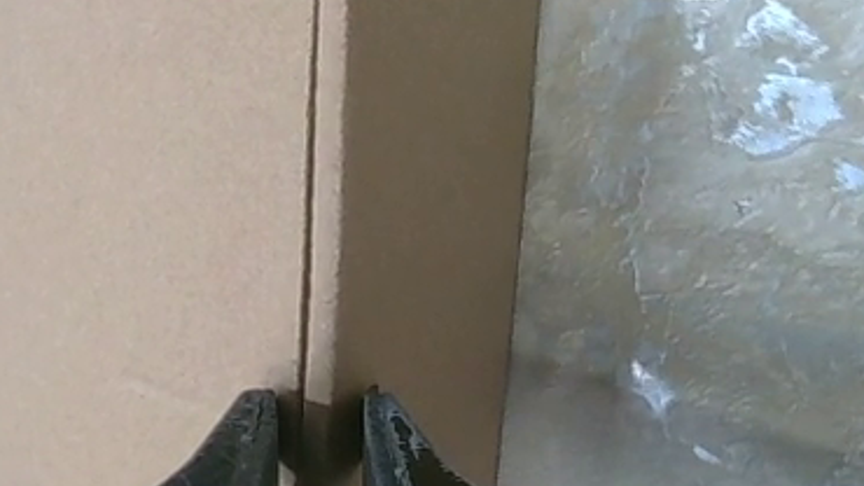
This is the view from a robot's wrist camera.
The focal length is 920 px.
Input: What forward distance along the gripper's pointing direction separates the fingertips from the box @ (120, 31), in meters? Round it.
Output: Only counting the approach direction, the box @ (120, 31) is forward of the fingertip plane by 0.05 meters.
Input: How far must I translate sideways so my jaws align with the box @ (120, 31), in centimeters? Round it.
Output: The arm's lateral step to align the jaws with the box @ (120, 31) is 4 centimeters left.
